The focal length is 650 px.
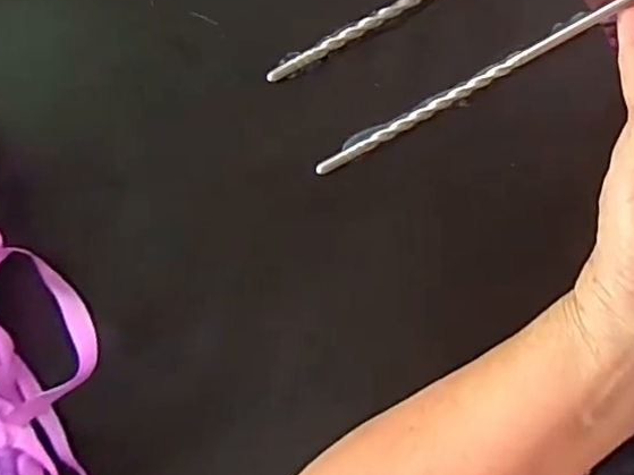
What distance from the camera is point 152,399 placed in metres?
0.37

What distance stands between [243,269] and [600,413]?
0.18 meters

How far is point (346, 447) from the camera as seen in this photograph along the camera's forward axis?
287mm

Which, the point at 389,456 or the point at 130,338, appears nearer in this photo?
the point at 389,456

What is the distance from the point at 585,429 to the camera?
244 mm

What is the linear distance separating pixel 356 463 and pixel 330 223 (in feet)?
0.35

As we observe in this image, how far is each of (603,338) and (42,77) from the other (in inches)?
12.35

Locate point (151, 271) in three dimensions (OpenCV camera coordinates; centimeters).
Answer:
(-8.0, 1.4, 36.2)

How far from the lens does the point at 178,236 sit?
0.36 metres

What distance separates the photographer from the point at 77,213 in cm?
37.0

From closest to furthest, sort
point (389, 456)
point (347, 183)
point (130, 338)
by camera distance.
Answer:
point (389, 456), point (347, 183), point (130, 338)

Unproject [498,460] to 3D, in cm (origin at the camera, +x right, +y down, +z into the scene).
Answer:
(6.9, 8.2, 24.9)

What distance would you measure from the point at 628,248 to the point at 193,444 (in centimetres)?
23.6

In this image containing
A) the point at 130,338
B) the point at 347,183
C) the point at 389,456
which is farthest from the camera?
the point at 130,338

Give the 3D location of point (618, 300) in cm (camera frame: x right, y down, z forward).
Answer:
(10.9, 2.3, 22.5)

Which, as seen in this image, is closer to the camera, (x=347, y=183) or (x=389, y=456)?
(x=389, y=456)

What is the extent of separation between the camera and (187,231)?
358 millimetres

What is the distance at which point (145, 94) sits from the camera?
0.37m

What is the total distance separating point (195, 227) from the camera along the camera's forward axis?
35.6 cm

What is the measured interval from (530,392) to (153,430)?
203mm

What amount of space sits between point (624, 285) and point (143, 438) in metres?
0.26

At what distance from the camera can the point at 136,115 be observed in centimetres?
37.3

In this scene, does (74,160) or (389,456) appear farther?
(74,160)
